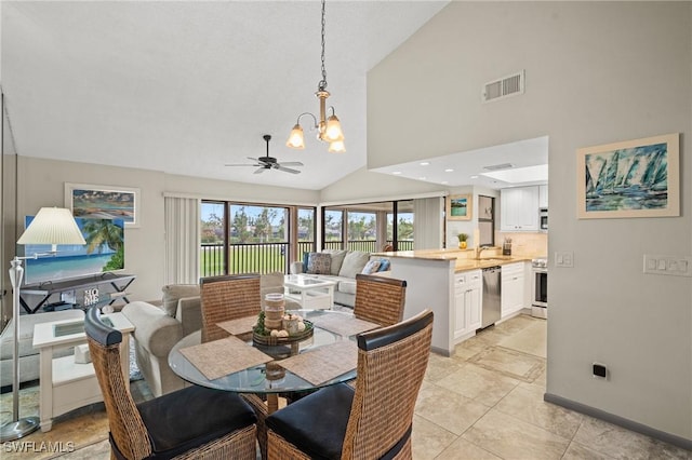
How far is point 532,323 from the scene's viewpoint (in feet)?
15.4

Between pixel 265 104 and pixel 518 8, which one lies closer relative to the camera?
pixel 518 8

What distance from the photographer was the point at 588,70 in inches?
93.8

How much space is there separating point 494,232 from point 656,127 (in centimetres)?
385

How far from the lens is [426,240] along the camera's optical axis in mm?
6270

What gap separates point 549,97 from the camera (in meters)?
2.58

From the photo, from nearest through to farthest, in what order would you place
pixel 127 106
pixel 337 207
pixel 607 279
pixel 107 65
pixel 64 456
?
pixel 64 456 → pixel 607 279 → pixel 107 65 → pixel 127 106 → pixel 337 207

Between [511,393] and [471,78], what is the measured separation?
282cm

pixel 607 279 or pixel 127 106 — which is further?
pixel 127 106

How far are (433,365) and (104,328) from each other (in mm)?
2903

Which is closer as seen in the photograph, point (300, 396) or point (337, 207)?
point (300, 396)

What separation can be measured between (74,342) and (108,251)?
3338 mm

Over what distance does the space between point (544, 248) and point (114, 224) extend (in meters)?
6.99

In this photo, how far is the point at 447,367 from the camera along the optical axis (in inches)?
126

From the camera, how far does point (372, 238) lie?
7930 mm

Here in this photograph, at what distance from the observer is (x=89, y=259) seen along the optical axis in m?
4.87

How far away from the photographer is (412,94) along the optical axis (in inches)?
142

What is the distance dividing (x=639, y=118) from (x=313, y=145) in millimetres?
4412

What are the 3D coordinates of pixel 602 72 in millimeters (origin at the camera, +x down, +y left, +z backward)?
(-1114, -1819, -2324)

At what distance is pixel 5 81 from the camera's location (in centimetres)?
329

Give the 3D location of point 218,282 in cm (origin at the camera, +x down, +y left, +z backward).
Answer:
(38, 92, -237)

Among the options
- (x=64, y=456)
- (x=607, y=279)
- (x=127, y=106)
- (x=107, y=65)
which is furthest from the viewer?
(x=127, y=106)

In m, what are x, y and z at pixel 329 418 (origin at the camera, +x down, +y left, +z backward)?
(0.82, 0.07, -1.43)
